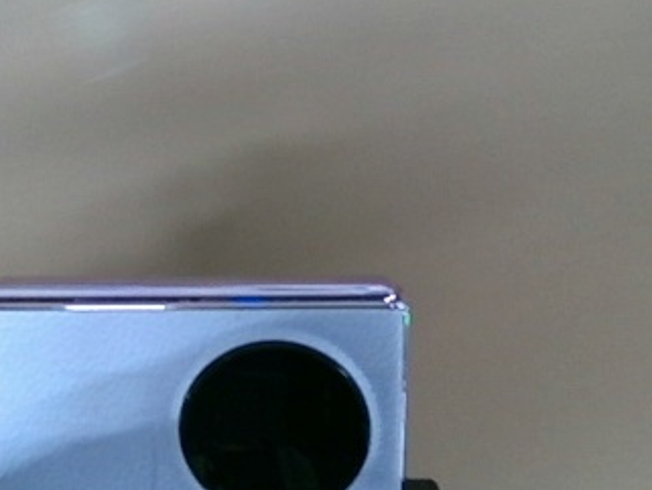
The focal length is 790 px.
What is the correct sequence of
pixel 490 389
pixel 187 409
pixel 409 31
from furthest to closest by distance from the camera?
pixel 490 389 → pixel 409 31 → pixel 187 409

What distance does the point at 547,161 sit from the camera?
13.41 inches

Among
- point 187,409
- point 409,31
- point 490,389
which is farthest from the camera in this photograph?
point 490,389

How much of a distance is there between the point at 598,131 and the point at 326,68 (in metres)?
0.118

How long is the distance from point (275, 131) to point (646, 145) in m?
0.158

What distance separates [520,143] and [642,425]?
6.02 inches

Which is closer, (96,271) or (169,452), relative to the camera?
(169,452)

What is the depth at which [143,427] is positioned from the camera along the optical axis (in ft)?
0.430

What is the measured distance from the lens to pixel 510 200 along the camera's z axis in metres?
0.344

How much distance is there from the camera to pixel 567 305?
363 mm

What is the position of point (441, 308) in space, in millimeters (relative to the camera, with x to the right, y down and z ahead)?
(50, 27, 355)

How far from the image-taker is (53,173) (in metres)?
0.312

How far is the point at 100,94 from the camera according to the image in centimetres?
30.4

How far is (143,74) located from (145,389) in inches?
7.95

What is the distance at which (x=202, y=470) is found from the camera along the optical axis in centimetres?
13.3

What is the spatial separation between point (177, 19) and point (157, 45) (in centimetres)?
1.3

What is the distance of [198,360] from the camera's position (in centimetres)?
12.9

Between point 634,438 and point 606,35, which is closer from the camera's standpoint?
point 606,35

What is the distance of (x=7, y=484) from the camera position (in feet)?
0.438

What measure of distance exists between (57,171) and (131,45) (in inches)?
2.35

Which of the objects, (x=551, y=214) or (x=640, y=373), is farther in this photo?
(x=640, y=373)

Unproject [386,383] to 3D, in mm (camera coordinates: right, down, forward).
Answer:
(10, 23, 132)

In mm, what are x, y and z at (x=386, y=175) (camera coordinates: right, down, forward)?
(25, -29, 332)
